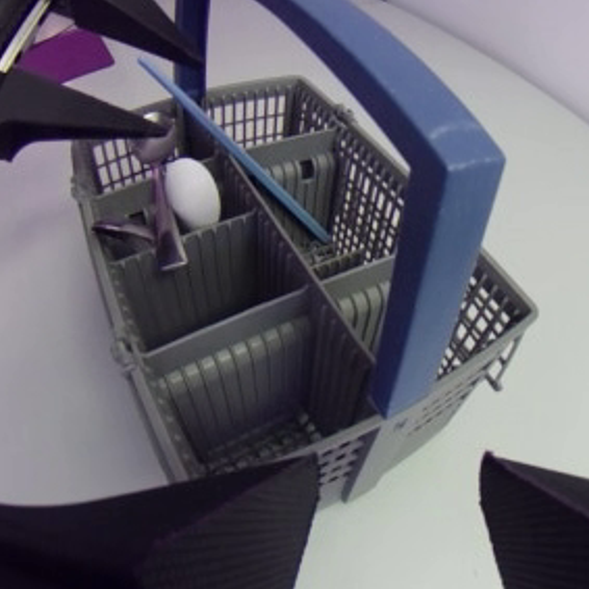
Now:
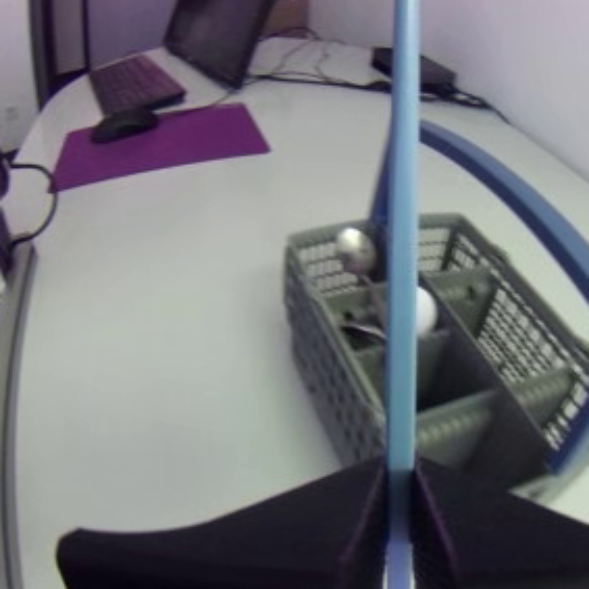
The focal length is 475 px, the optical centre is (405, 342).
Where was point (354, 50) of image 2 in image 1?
out of view
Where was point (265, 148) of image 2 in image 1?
[109, 62]
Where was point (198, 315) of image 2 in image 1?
[24, 256]
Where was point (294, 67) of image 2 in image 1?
out of view
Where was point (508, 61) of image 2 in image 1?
out of view
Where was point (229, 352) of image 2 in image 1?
[54, 291]
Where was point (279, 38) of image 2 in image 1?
out of view
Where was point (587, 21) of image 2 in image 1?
out of view
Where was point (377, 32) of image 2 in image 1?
out of view
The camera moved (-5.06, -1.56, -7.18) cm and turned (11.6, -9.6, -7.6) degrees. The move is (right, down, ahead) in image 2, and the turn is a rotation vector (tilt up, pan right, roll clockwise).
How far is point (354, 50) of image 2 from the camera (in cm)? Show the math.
Same point in image 1: out of view, so can't triangulate
Depth by eye ~ 121.2 cm
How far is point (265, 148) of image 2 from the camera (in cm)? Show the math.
Same point in image 1: (109, 62)
Lens distortion: too large to triangulate
Depth by eye ~ 65.9 cm
